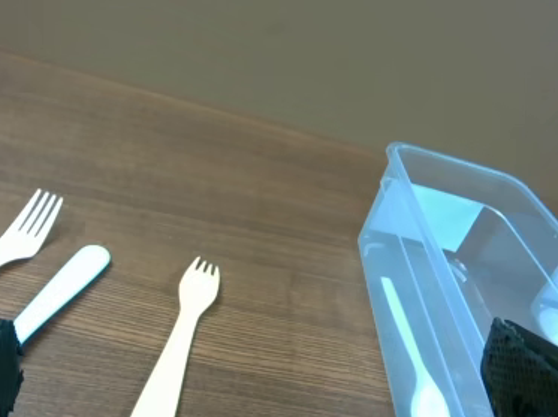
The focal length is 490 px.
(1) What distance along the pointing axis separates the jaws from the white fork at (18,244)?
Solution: 20.3 centimeters ahead.
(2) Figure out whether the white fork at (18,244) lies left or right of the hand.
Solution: Easy: left.
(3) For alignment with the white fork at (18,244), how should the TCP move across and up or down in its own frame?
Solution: It's 15.9 centimeters to the left and 11.7 centimeters down.
